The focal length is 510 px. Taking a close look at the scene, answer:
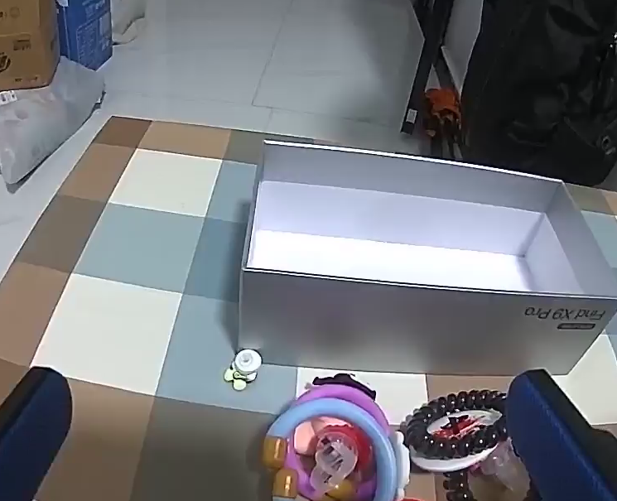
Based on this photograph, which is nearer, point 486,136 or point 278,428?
point 278,428

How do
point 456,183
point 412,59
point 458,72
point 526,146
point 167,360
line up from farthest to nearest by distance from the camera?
point 412,59 → point 458,72 → point 526,146 → point 456,183 → point 167,360

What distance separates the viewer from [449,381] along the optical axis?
24.5 centimetres

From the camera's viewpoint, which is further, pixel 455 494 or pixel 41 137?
pixel 41 137

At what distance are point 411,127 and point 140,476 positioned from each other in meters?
1.120

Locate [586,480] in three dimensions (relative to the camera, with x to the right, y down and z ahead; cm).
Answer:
(4.7, 3.9, 7.0)

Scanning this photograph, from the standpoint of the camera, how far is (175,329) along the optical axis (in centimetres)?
24.5

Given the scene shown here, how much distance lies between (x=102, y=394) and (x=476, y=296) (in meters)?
0.170

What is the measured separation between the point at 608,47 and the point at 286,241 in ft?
1.325

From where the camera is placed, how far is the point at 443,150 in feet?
3.781

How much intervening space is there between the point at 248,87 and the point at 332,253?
3.684 feet

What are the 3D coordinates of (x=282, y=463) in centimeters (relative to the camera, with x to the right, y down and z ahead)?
(-0.9, 8.1, 18.2)

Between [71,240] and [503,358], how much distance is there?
0.245 meters

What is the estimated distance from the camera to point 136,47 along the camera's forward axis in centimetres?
142.1

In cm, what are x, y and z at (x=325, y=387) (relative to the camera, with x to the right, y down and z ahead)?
(0.7, 5.6, 20.5)

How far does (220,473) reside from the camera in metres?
0.196

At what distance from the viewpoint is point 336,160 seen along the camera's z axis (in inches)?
10.73

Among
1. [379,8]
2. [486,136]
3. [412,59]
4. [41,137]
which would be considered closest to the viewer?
[486,136]

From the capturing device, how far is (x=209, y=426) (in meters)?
0.211

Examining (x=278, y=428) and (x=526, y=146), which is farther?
(x=526, y=146)

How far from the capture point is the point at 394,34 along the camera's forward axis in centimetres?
177.1

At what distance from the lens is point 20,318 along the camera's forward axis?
0.758ft

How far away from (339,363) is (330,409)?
45 mm
